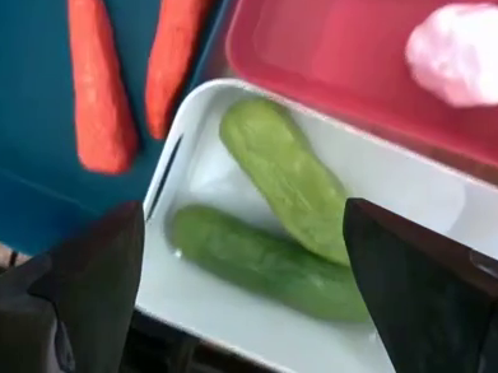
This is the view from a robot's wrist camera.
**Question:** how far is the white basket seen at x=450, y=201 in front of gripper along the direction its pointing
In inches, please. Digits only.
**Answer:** 5.7

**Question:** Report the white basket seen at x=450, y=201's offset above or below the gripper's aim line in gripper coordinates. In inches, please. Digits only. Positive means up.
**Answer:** -2.7

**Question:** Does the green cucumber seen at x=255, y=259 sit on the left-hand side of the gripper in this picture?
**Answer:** No

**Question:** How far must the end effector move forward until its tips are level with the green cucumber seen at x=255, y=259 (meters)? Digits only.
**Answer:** 0.124

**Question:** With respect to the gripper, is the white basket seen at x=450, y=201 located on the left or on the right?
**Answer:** right

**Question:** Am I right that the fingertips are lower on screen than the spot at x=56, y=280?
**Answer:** No

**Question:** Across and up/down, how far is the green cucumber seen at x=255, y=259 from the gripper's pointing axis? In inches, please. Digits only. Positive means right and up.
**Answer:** 0.8, -3.9

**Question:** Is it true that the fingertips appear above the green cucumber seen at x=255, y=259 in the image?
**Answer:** Yes

